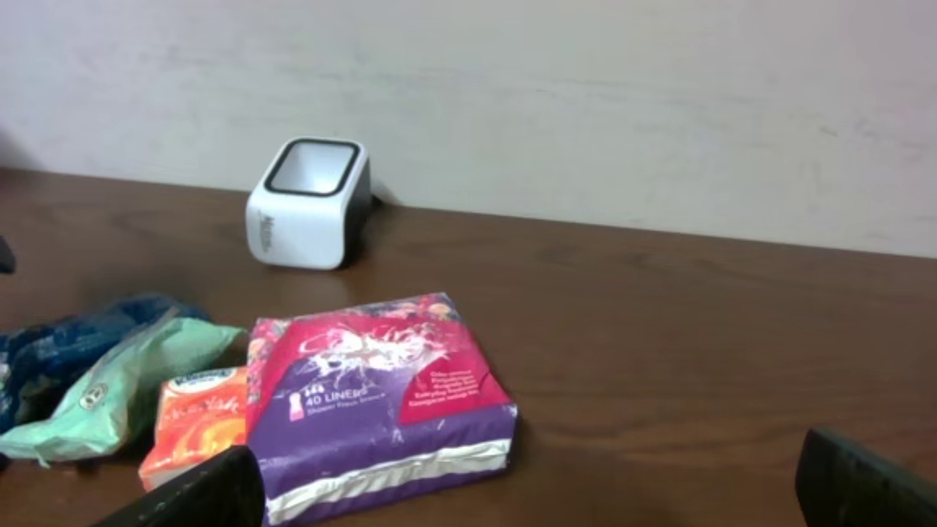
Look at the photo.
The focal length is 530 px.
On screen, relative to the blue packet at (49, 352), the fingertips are lower.
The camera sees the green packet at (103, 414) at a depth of 25.7 centimetres.
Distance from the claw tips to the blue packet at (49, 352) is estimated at 35.4 centimetres.
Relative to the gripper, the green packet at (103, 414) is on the left.
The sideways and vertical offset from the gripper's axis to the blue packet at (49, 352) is 28.1 centimetres to the left and 9.1 centimetres down.
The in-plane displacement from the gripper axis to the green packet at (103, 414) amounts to 20.4 centimetres to the left and 9.0 centimetres down.
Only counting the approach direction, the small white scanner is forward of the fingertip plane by 38.1 centimetres.
